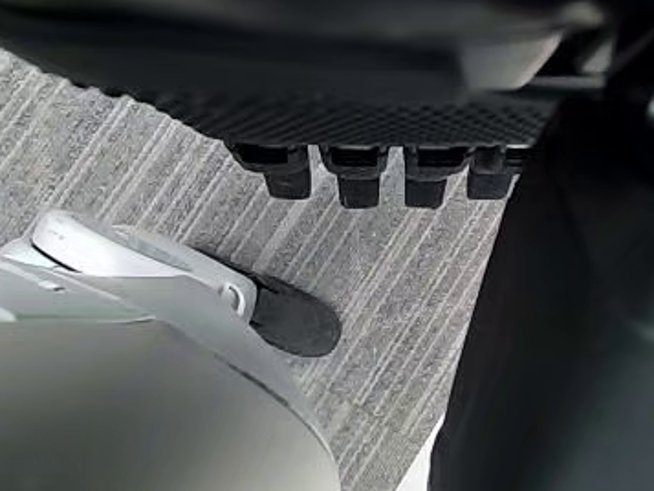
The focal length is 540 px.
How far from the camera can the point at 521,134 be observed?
7.4 centimetres

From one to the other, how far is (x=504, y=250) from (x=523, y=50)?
21mm

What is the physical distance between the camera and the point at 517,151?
0.293 feet

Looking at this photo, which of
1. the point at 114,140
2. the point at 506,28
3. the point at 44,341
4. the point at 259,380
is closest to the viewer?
the point at 506,28

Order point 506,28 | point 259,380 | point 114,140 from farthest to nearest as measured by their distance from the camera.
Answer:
point 114,140 > point 259,380 > point 506,28

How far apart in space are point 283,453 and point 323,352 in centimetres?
52.7

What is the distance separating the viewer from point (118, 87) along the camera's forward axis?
0.070 metres

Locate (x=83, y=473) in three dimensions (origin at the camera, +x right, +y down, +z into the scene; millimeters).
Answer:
(-32, 30, 74)

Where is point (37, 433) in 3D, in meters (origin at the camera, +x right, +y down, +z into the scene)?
(-0.038, 0.025, 0.076)

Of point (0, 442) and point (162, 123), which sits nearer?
point (0, 442)

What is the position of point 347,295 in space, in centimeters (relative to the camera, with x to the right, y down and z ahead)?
(2.4, 5.7, 62.6)

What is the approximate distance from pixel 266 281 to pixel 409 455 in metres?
0.266

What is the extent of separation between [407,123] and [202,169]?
1.829 feet

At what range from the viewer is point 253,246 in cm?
61.7

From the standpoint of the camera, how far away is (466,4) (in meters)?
0.051

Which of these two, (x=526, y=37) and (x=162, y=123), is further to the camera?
(x=162, y=123)

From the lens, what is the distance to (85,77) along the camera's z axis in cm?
6.8

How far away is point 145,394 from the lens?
89 millimetres

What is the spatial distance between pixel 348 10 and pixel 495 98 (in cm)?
2.1

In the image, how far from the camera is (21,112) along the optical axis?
1.952 feet

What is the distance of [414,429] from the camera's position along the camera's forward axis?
2.069 ft

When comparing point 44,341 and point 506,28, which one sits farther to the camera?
point 44,341

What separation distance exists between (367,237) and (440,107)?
560 mm
